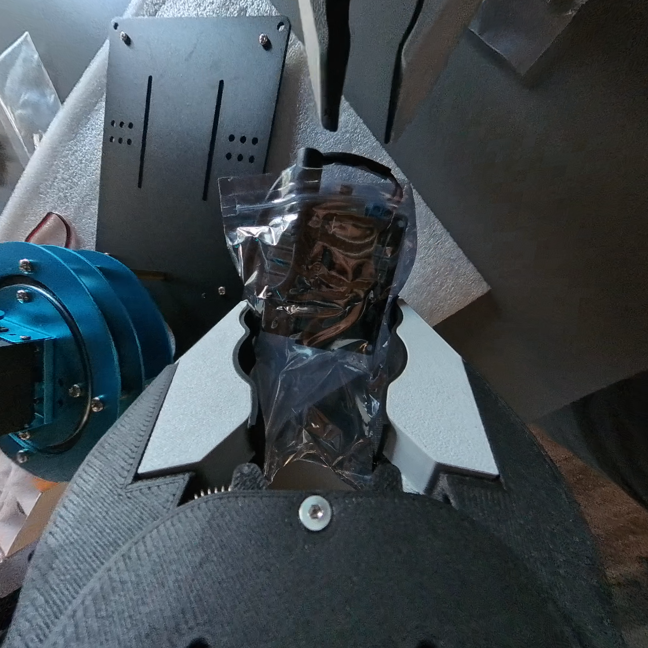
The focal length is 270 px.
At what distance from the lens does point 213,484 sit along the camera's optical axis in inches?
2.59

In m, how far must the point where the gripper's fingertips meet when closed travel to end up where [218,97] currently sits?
0.137

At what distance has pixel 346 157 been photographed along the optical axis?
0.385 ft

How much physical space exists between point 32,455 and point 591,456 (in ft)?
1.635

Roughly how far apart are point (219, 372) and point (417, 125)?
0.509 ft

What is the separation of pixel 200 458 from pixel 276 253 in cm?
7.9

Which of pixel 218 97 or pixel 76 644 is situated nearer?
pixel 76 644

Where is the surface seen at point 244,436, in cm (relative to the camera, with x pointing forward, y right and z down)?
(7.0, -2.0, 2.9)

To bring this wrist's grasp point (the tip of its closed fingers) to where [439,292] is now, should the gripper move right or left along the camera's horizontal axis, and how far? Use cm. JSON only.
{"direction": "right", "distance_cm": 6.3}

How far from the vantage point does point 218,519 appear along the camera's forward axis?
0.049 m

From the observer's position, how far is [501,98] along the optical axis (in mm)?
131

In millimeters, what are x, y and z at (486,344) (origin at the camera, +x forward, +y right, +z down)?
(146, 87, 11)

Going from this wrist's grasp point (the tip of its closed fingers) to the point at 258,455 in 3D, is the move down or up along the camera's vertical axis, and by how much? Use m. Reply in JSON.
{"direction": "down", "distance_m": 0.074}

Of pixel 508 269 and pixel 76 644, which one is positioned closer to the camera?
pixel 76 644

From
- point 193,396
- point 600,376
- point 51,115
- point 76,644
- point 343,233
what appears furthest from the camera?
point 51,115

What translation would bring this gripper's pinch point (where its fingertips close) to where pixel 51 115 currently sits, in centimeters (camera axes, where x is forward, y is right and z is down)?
(5.8, -21.1, -14.7)

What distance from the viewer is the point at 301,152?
0.370ft

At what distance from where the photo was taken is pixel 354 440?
122 millimetres

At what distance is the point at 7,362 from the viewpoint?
0.111 m

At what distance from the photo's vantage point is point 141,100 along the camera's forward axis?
0.178 m

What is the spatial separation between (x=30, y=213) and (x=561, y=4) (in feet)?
1.205

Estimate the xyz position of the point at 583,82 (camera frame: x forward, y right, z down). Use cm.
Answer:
(12.2, 11.6, -10.8)

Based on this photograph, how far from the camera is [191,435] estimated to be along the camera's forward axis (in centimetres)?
6.8

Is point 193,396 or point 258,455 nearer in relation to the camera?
point 193,396

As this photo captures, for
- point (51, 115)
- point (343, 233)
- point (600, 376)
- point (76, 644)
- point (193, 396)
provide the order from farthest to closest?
1. point (51, 115)
2. point (600, 376)
3. point (343, 233)
4. point (193, 396)
5. point (76, 644)

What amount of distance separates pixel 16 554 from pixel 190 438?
1.636m

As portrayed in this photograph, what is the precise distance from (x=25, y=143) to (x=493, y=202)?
13.81 inches
